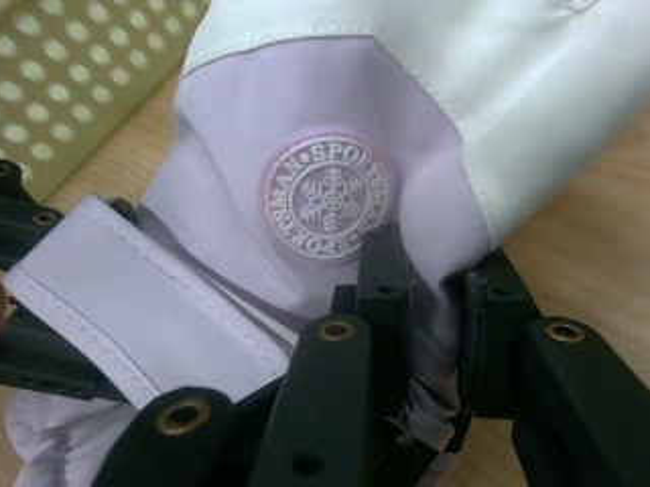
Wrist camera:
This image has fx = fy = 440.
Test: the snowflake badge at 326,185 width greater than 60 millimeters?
no
